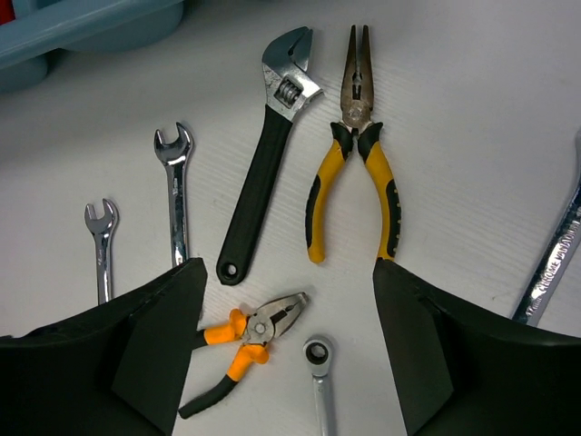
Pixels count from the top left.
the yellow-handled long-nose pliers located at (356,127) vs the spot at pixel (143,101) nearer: The yellow-handled long-nose pliers located at (356,127).
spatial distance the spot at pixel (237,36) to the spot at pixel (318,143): 10.0 cm.
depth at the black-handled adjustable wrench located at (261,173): 25.4 cm.
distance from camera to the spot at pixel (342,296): 25.1 cm.
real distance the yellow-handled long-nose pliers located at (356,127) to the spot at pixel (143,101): 16.8 cm.
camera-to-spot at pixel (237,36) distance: 26.1 cm.
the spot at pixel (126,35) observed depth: 24.5 cm.
